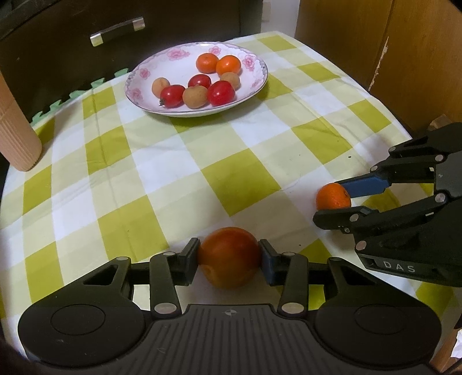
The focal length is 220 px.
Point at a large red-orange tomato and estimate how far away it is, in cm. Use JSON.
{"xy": [230, 254], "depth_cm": 12.5}
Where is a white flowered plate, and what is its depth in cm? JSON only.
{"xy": [175, 64], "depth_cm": 28.3}
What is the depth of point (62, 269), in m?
0.149
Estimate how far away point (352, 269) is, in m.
0.081
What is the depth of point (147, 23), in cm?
25.7
